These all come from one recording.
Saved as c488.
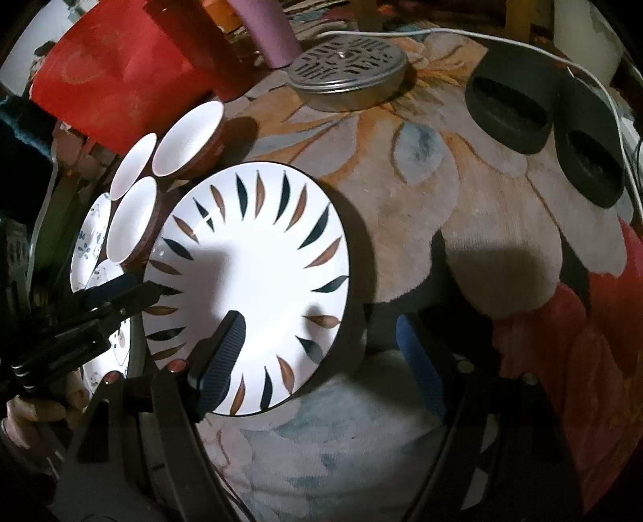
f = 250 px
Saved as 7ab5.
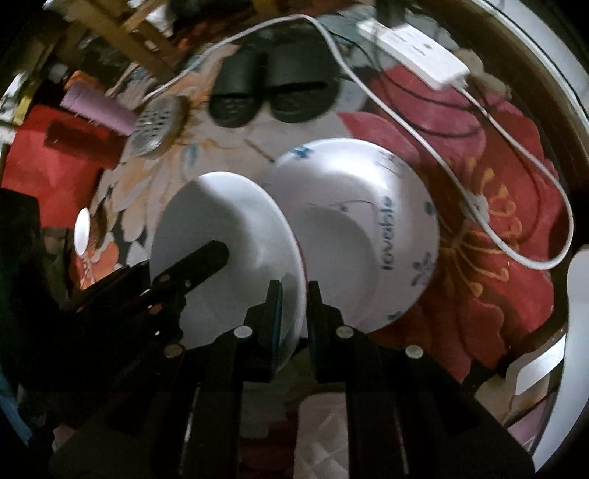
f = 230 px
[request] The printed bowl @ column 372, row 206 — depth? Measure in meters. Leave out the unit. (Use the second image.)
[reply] 0.213
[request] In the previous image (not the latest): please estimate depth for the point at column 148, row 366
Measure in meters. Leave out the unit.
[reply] 0.202
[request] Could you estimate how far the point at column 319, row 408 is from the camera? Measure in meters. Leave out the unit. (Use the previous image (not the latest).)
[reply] 0.148
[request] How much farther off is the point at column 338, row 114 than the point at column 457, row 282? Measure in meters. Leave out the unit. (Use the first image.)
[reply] 0.080
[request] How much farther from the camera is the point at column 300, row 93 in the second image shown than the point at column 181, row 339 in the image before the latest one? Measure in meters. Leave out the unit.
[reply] 0.085
